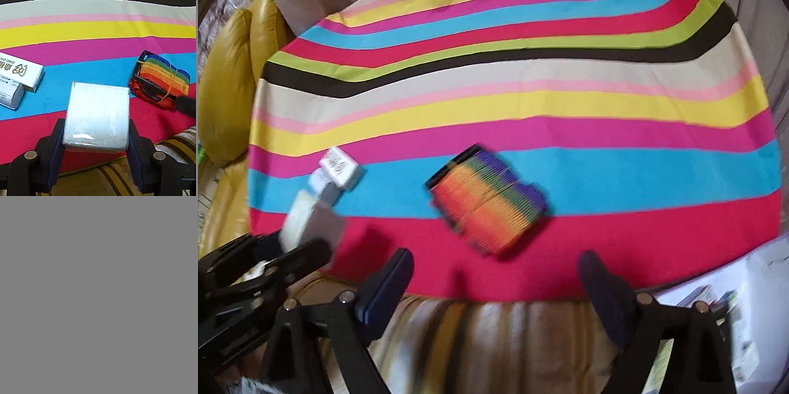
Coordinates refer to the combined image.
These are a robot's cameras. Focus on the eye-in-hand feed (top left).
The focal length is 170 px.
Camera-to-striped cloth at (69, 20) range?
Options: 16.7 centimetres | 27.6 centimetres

27.6 centimetres

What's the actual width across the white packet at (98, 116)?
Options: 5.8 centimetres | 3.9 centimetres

3.9 centimetres

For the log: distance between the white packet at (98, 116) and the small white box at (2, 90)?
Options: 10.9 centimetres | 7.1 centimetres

10.9 centimetres

